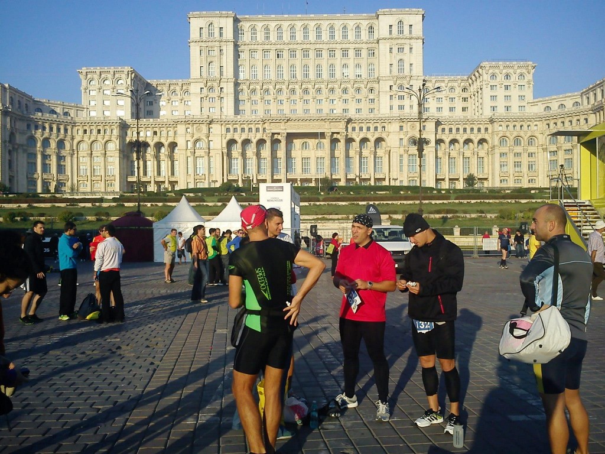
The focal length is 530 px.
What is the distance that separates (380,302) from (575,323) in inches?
67.0

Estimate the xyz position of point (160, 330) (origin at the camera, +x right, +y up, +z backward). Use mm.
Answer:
(-2416, -1760, -8969)

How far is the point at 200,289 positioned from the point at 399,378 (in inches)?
285

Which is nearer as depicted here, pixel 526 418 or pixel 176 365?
pixel 526 418

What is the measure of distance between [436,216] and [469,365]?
43.2 m

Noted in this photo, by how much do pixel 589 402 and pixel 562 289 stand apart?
7.45 ft

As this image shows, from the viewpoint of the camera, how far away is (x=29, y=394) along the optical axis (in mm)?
5465

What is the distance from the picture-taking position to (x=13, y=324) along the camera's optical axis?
949 centimetres

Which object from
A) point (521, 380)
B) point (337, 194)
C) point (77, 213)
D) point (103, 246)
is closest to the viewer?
point (521, 380)

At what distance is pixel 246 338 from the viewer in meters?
3.63

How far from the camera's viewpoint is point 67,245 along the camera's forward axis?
397 inches

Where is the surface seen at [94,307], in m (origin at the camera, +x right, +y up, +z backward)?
(-3.91, -1.52, -9.88)

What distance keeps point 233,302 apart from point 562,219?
2.39m

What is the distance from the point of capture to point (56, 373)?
20.6 feet

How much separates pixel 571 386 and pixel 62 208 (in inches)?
2242

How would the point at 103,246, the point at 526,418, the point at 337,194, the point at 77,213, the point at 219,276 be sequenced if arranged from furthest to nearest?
the point at 337,194 > the point at 77,213 > the point at 219,276 > the point at 103,246 > the point at 526,418

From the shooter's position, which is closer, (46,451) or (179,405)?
(46,451)

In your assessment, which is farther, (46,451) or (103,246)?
(103,246)

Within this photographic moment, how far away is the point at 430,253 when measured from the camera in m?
4.61

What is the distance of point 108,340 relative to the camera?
8188mm

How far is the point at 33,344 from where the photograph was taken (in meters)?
7.85

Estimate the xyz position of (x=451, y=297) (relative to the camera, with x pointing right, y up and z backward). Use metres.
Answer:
(1.29, -0.61, -4.56)

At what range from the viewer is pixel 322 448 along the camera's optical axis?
4.09 m
